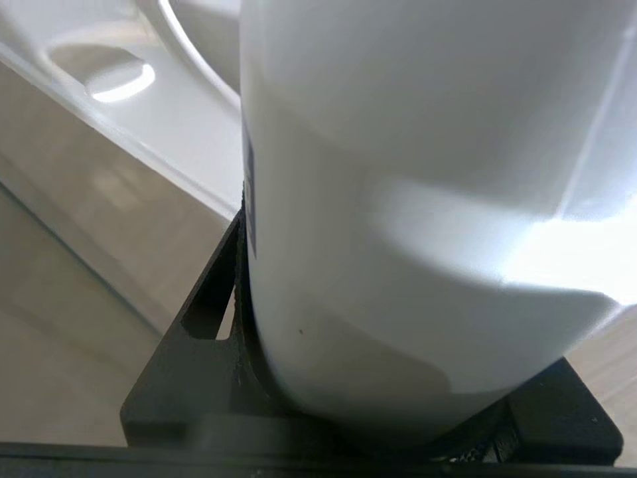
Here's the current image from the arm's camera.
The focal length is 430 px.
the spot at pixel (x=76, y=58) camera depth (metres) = 0.262
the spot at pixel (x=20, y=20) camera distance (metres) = 0.252
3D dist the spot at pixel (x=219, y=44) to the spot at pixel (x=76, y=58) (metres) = 0.094
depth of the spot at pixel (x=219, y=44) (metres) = 0.249
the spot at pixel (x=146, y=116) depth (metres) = 0.279
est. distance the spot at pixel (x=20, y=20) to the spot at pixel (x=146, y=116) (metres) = 0.088
